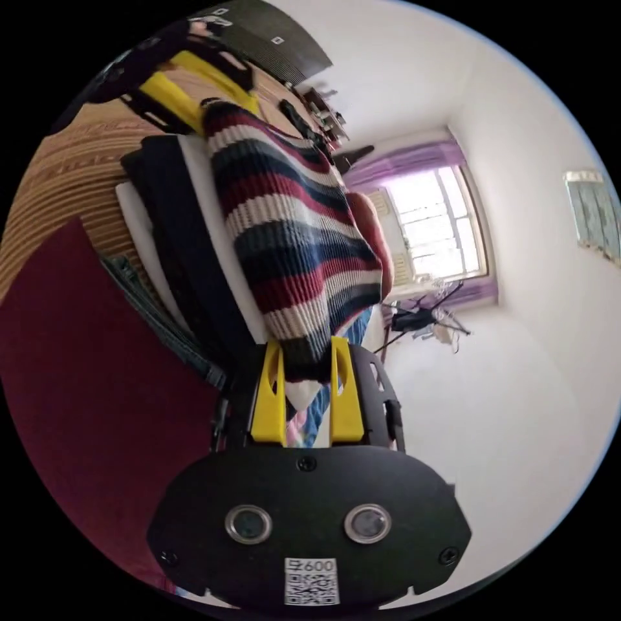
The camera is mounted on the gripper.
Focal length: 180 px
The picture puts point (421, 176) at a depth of 10.8ft.
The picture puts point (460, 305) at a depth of 12.5ft.
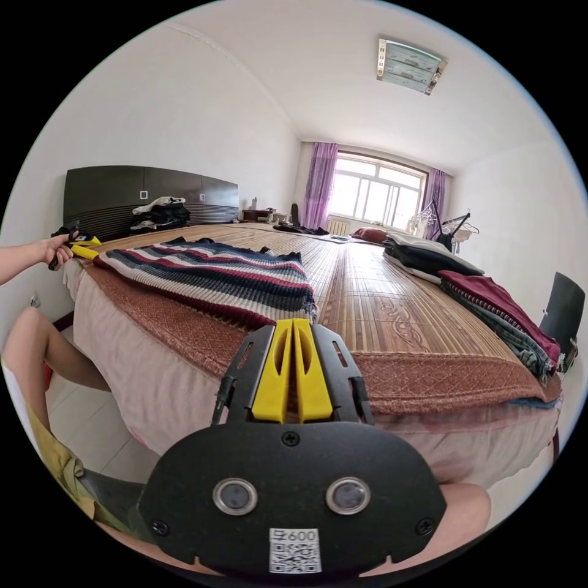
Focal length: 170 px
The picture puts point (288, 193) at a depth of 15.2ft.
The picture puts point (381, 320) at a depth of 0.9ft.
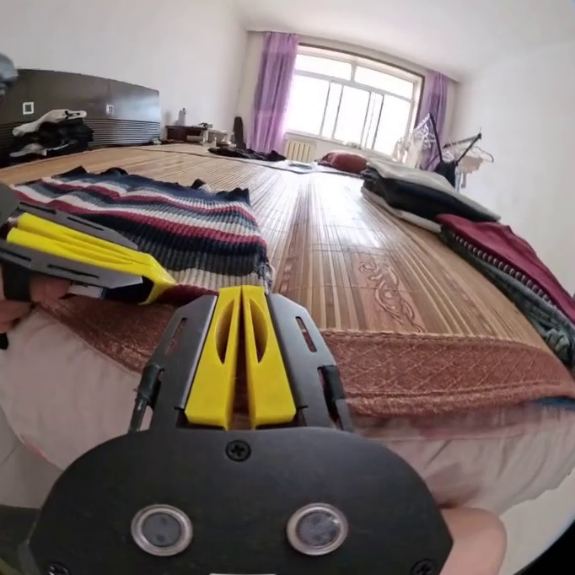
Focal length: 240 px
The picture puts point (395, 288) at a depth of 1.0ft.
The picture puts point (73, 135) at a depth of 2.9ft.
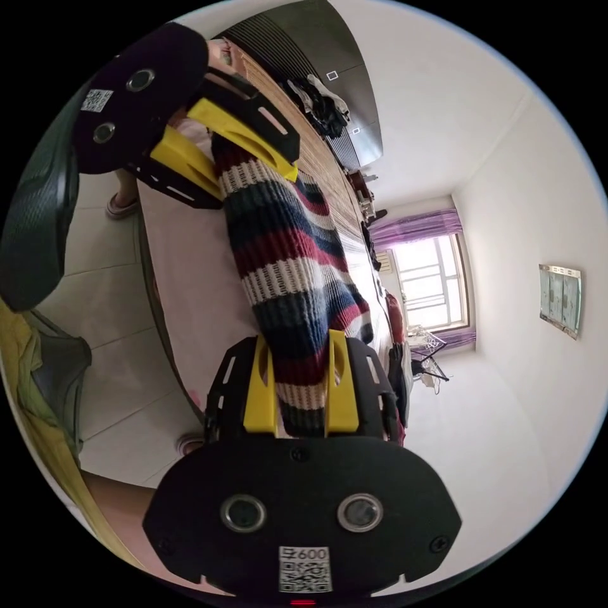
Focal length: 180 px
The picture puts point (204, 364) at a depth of 0.8ft.
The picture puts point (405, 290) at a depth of 17.2ft.
